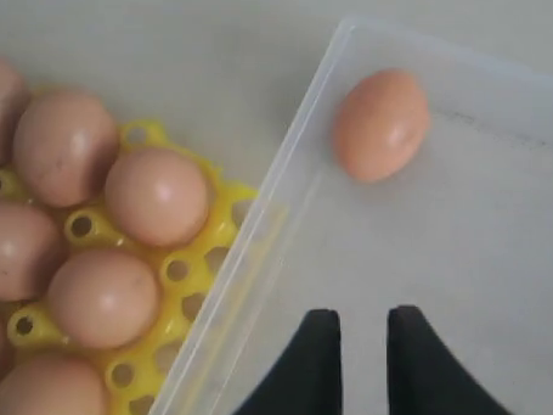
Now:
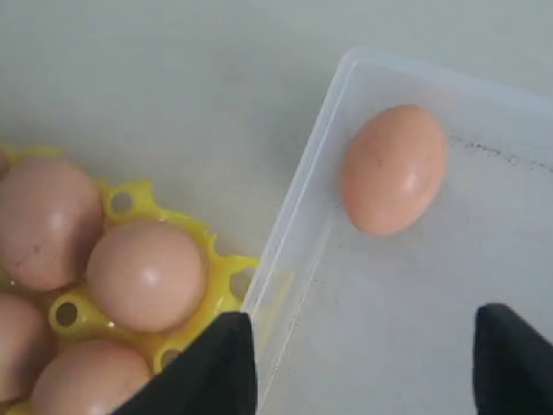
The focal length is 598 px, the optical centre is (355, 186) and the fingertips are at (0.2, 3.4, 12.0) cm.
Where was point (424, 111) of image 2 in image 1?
[410, 76]
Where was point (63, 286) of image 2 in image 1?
[79, 203]
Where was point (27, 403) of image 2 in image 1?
[40, 301]
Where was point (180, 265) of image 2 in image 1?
[188, 190]
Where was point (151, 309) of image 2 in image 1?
[161, 225]
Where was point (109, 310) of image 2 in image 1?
[122, 225]
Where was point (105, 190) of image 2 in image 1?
[121, 124]
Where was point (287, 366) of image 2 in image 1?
[275, 294]
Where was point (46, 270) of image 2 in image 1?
[65, 187]
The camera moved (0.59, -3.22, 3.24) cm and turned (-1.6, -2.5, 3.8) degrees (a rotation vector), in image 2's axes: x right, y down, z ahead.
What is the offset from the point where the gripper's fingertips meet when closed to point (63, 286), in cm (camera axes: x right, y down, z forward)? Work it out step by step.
Same point in image 1: (79, 203)
Lens distortion: small
Without the rotation = (79, 203) rotated by (1.6, 2.5, -3.8) degrees = (111, 203)
Shift in y = 203 - 286 = -83 px
Pixels from centre = 203 - 186 = 17 px
Depth = (focal length * move down - pixels from centre * move ahead) / shift = (598 * (-3.22) - 17 * 3.24) / (-83) = (-1925.56 - 55.08) / (-83) = -1980.64 / (-83) = 23.9 cm
Right of the camera = (x - centre x) * depth / focal length = (63 - 355) * 23.9 / 598 = -11.7 cm
Down from the camera = (y - centre y) * depth / focal length = (286 - 186) * 23.9 / 598 = 4.0 cm
From the fingertips = (right, down, depth) - fingertips = (-11.7, 4.0, 23.9) - (0.2, 3.4, 12.0) = (-11.9, 0.6, 11.9) cm
Between the fingers? no
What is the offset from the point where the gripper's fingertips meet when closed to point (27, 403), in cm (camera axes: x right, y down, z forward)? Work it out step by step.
Same point in image 1: (40, 301)
Lens distortion: small
Without the rotation = (40, 301) rotated by (1.6, 2.5, -3.8) degrees = (82, 301)
Shift in y = 301 - 403 = -102 px
Pixels from centre = 301 - 186 = 115 px
Depth = (focal length * move down - pixels from centre * move ahead) / shift = (598 * (-3.22) - 115 * 3.24) / (-102) = (-1925.56 - 372.6) / (-102) = -2298.16 / (-102) = 22.5 cm
Right of the camera ~ -12.2 cm
Down from the camera ~ 8.1 cm
From the fingertips = (right, down, depth) - fingertips = (-12.2, 8.1, 22.5) - (0.2, 3.4, 12.0) = (-12.4, 4.7, 10.5) cm
Between the fingers? no
